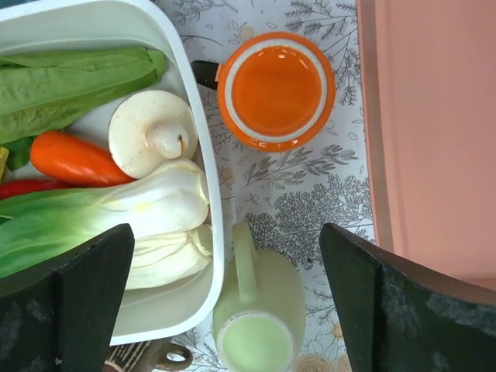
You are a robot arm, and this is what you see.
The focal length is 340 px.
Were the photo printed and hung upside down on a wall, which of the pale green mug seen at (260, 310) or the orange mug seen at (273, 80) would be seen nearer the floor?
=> the orange mug
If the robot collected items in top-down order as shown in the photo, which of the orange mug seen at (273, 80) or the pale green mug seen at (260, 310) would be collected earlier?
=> the orange mug
